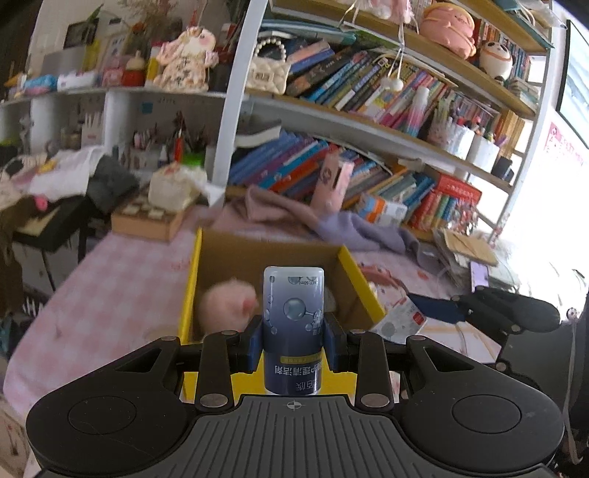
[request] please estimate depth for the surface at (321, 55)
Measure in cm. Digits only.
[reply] 59.0
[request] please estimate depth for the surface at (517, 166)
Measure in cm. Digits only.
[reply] 71.1
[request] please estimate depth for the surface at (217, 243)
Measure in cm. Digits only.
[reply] 40.4
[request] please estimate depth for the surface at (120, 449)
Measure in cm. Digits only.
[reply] 3.7
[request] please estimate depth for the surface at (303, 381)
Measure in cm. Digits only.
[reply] 12.1
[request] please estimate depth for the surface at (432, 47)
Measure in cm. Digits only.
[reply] 51.7
